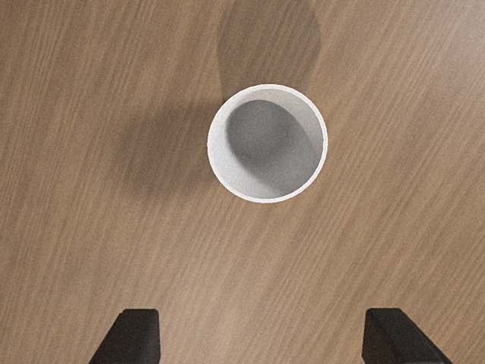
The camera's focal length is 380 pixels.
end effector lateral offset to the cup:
right by 0.028 m
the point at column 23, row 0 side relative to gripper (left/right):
left
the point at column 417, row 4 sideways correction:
right by 0.149 m
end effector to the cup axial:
0.249 m
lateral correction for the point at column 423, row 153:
right by 0.172 m
